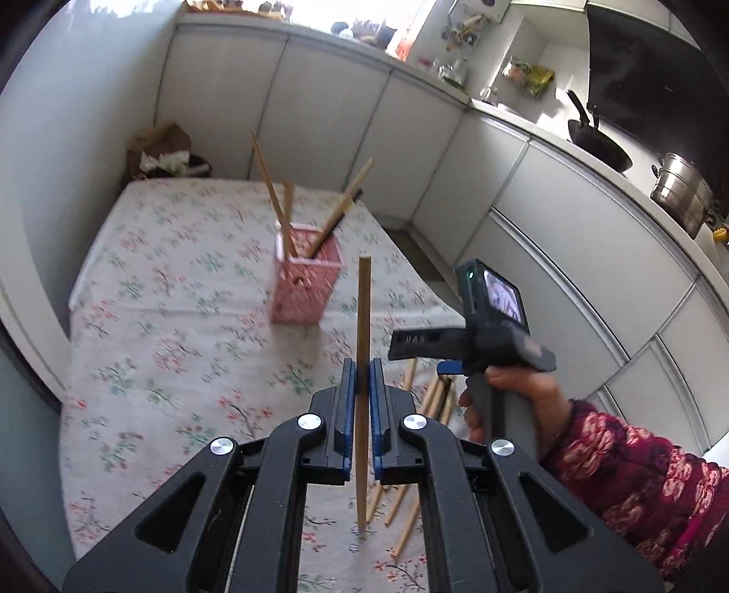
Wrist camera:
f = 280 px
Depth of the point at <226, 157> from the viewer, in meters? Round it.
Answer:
0.82 m
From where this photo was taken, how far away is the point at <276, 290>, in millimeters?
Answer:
301 mm
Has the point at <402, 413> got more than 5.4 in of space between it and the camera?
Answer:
No
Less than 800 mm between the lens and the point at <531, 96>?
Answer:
No
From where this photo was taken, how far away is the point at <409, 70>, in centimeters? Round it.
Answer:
79 cm
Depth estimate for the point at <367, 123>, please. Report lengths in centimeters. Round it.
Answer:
93 cm
